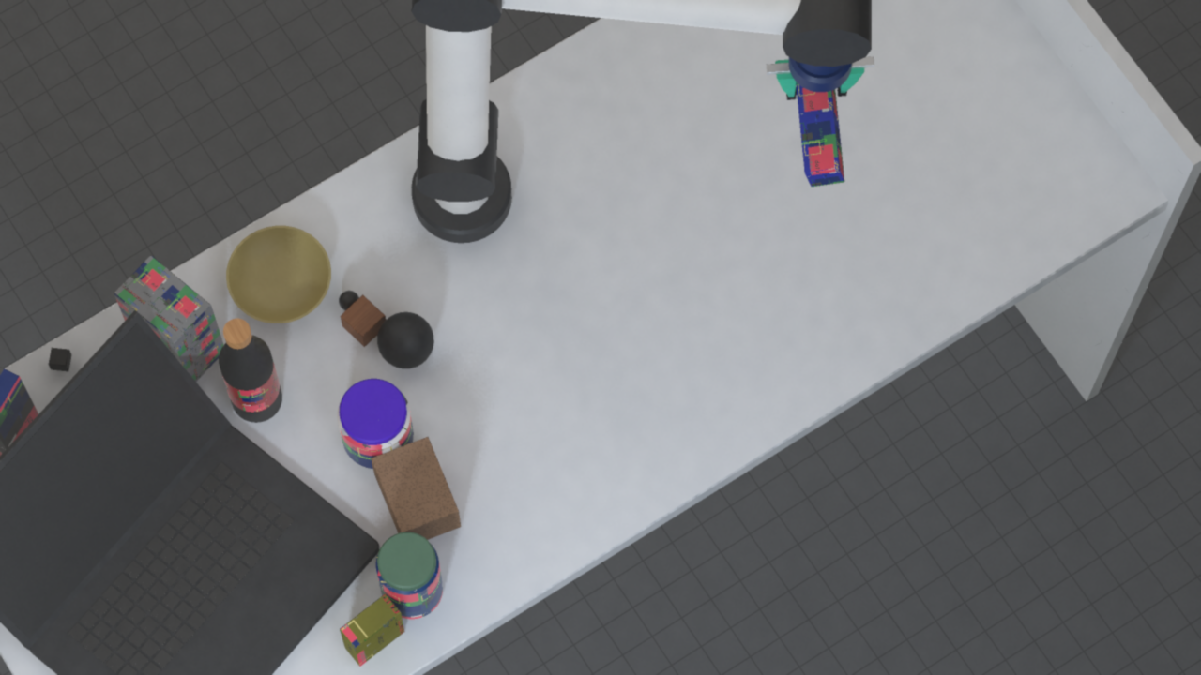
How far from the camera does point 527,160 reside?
386.4cm

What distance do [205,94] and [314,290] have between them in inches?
37.98

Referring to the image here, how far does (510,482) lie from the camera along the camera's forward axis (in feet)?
12.228

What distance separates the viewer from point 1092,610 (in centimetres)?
442.3

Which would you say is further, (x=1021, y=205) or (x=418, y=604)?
(x=1021, y=205)

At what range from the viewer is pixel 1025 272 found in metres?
3.818

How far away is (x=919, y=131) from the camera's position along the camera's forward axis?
3.879m

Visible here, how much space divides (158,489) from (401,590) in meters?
0.334

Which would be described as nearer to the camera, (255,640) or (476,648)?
(255,640)

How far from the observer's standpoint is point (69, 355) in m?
3.766

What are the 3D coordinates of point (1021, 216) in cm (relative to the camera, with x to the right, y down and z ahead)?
(50.3, -14.5, 384.2)

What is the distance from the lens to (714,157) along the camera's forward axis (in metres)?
3.866

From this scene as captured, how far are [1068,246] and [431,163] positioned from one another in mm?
774

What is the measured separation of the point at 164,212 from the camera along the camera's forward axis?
181.84 inches

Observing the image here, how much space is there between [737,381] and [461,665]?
81.9 centimetres

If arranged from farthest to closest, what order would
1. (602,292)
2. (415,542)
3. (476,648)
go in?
1. (476,648)
2. (602,292)
3. (415,542)

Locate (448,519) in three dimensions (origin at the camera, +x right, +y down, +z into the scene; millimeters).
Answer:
(-173, 208, 3663)

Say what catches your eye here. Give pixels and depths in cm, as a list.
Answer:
- block (362, 321): 375.4 cm
